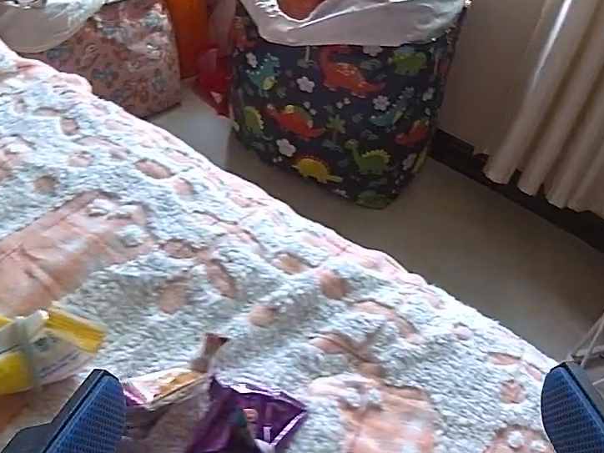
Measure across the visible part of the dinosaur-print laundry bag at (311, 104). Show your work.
Actual size ≈ 50.8 cm
Endpoints: (230, 101), (437, 111)
Apparent size = √((437 - 230)² + (111 - 101)²) = 207 px
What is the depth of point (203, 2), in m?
1.414
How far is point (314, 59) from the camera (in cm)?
102.6
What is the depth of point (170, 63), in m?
1.323
